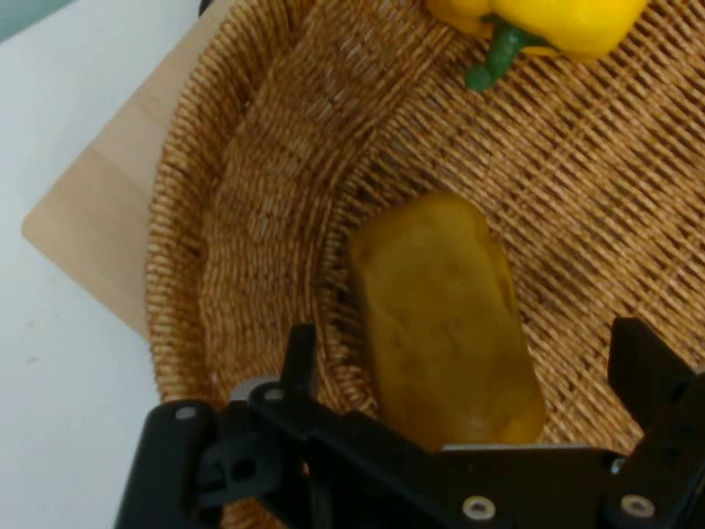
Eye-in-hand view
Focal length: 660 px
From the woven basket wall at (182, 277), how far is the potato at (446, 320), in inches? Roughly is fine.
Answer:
Roughly 3 inches.
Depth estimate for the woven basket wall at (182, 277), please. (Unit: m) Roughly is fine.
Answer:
0.19 metres or so.
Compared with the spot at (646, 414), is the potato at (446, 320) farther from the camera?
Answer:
yes
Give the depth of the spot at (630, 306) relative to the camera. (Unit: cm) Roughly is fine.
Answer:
It's about 25 centimetres away.
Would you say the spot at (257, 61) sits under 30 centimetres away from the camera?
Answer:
yes
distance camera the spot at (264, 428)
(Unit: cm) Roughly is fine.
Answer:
Maybe 13 centimetres.
